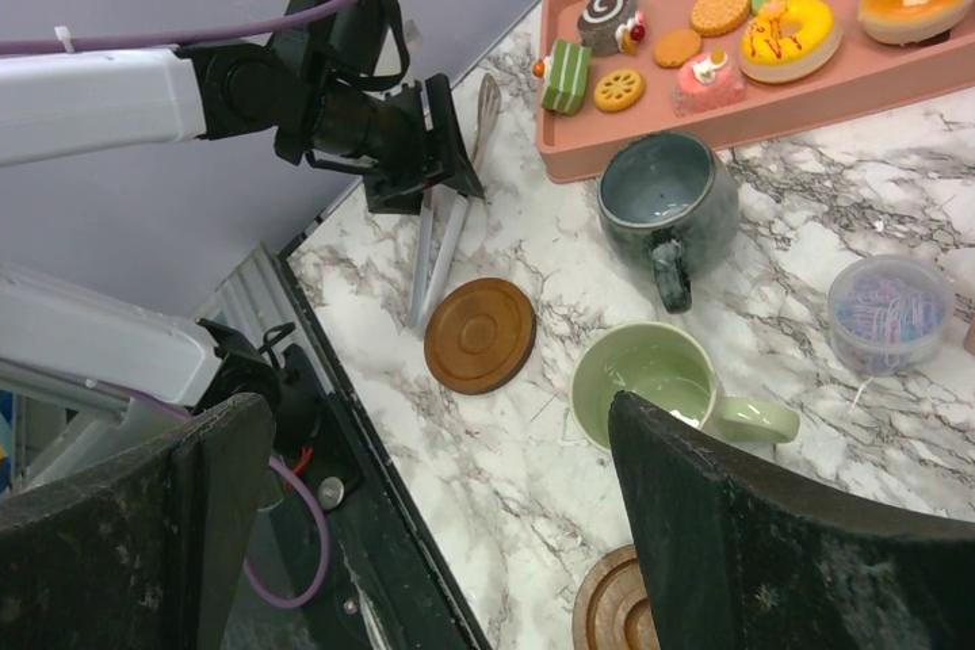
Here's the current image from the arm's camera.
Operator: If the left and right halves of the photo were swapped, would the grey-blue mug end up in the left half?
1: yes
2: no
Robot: 1
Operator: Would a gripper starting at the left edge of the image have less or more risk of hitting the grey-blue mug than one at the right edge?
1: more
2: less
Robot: 2
